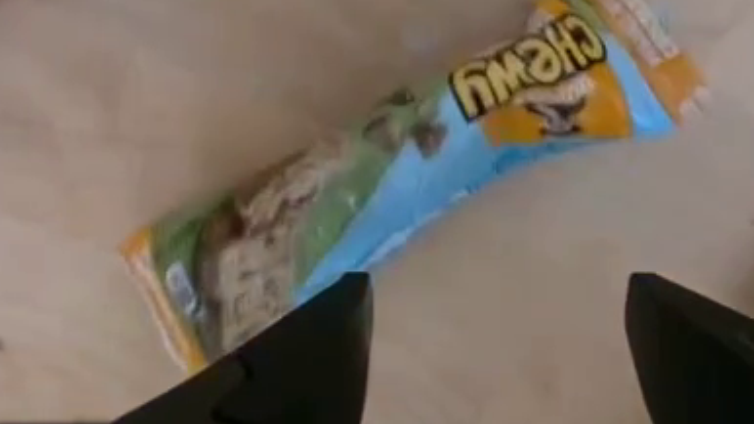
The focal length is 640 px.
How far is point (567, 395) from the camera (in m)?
0.179
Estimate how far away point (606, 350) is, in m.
0.175
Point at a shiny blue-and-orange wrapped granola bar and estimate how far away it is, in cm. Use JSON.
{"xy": [418, 157], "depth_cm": 13.4}
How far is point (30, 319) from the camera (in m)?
0.148
